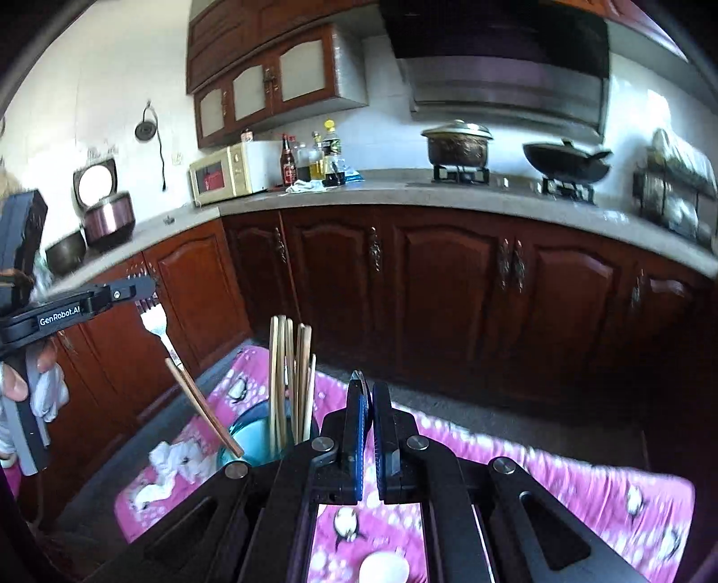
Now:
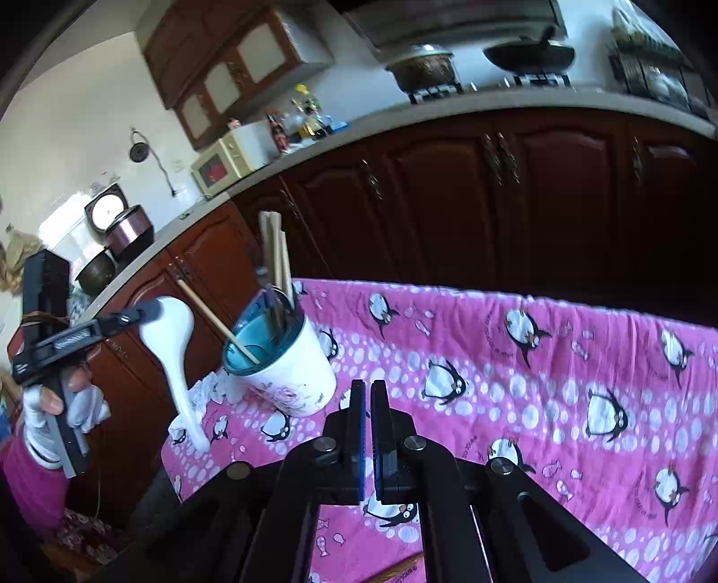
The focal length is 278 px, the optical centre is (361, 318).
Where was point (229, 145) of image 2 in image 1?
[234, 157]
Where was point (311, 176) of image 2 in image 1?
[312, 224]
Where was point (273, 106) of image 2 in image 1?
[292, 130]
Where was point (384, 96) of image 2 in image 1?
[405, 156]
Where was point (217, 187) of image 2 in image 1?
[209, 197]
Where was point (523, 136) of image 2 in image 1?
[540, 249]
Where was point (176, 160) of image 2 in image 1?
[177, 153]
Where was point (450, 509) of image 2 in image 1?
on the gripper
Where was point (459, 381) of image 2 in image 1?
hidden
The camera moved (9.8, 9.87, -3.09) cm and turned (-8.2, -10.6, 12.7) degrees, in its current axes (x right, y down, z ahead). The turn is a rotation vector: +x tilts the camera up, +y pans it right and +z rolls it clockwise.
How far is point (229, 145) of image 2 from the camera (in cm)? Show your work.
In image 1: (234, 157)
Lens distortion: too large to triangulate
Estimated depth ≈ 115.8 cm
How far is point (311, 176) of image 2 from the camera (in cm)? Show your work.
In image 1: (312, 224)
Lens distortion: too large to triangulate
Estimated depth ≈ 92.1 cm
